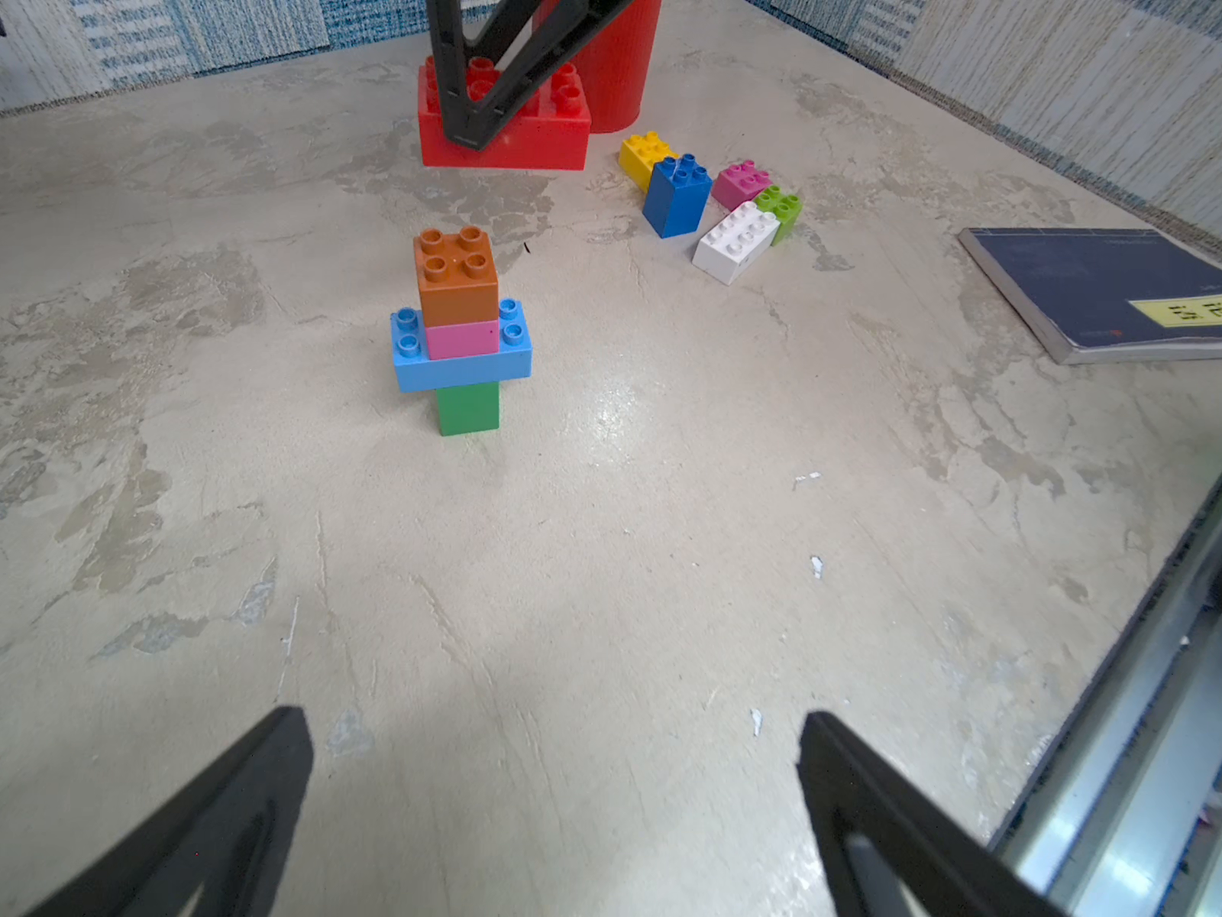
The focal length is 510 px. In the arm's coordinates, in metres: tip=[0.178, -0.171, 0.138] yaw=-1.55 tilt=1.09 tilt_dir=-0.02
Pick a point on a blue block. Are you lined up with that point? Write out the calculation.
Blue block: at (677, 196)
Going straight down, the gripper lands at: (536, 784)
Gap right in the picture ≈ 0.088 m
Gap up in the picture ≈ 0.325 m
Picture right, in the arm's axes = (cos(yaw), sin(yaw)) = (cos(-1.55), sin(-1.55)) = (0.021, -1.000)
Picture up, in the arm's axes = (-sin(yaw), cos(yaw)) = (1.000, 0.021)
Move = gap right × picture right + gap up × picture up = 0.088 × (0.021, -1.000) + 0.325 × (1.000, 0.021) = (0.327, -0.081) m
Goal = tip + move = (0.178, -0.171) + (0.327, -0.081) = (0.505, -0.252) m
Distance to move = √(0.327² + (-0.081)²) = 0.337 m
Lined up (within 0.02 m)? 0.337 ≥ 0.02, so no
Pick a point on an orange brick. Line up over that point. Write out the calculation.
Orange brick: at (454, 259)
Going straight down, the gripper lands at: (536, 784)
Gap right in the picture ≈ -0.041 m
Gap up in the picture ≈ 0.157 m
Picture right, in the arm's axes = (cos(yaw), sin(yaw)) = (cos(-1.55), sin(-1.55)) = (0.021, -1.000)
Picture up, in the arm's axes = (-sin(yaw), cos(yaw)) = (1.000, 0.021)
Move = gap right × picture right + gap up × picture up = -0.041 × (0.021, -1.000) + 0.157 × (1.000, 0.021) = (0.156, 0.044) m
Goal = tip + move = (0.178, -0.171) + (0.156, 0.044) = (0.334, -0.127) m
Distance to move = √(0.156² + 0.044²) = 0.162 m
Lined up before the move (within 0.02 m)? 0.162 ≥ 0.02, so no
